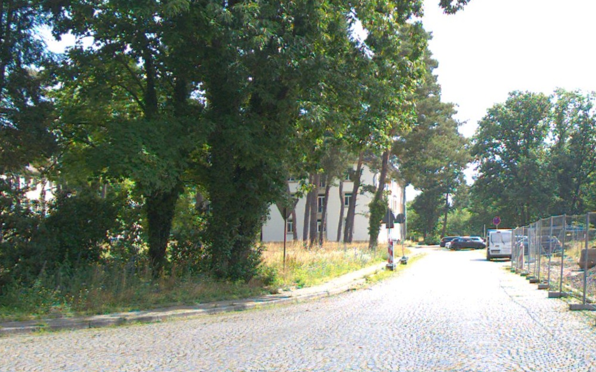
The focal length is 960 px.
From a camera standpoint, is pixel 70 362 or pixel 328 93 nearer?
pixel 70 362

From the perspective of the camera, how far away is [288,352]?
13084 millimetres

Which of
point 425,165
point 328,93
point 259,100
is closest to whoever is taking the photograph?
point 328,93

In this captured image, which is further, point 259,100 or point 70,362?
point 259,100

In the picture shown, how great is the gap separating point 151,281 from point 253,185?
373 centimetres

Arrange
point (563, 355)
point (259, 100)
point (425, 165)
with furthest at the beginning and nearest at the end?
1. point (425, 165)
2. point (259, 100)
3. point (563, 355)

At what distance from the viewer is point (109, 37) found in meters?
26.8

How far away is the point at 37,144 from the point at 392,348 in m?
12.5

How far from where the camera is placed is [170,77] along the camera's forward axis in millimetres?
25817

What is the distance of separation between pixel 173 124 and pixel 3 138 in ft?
13.0

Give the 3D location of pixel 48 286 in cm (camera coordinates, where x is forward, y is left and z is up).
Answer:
(2278, 569, -222)

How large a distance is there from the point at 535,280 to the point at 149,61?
13553 mm

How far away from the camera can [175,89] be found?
93.8ft

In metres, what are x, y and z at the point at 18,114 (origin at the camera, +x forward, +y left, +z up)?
(23.44, 6.47, 1.57)

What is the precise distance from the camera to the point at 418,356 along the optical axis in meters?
12.3

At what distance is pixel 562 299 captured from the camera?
22.4m

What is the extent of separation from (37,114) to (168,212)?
20.8 feet

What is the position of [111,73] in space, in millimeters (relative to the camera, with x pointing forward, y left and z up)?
(27339, 5094, 2931)

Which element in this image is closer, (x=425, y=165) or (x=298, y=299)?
(x=298, y=299)

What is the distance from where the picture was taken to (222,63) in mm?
25508

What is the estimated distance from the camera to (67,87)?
1051 inches

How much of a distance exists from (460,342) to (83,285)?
10783 mm

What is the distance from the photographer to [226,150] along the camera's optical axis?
26.6 metres
